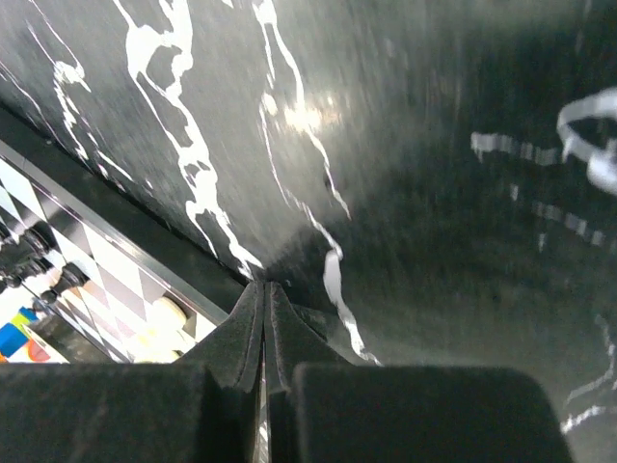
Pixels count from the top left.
Give me the depth of the point at <422, 134>.
A) 8.0 cm
B) 3.1 cm
C) 5.0 cm
D) 13.0 cm
=> A) 8.0 cm
At what distance from the camera does the point at <411, 177> appear?
A) 16.6 cm
B) 4.7 cm
C) 8.8 cm
=> C) 8.8 cm
Determine whether the point at <263, 24> is positioned at a distance of less than 4 cm from the camera.
A) No
B) Yes
=> A) No
depth from camera for the point at <413, 68>
A) 7.3 cm
B) 4.5 cm
=> A) 7.3 cm
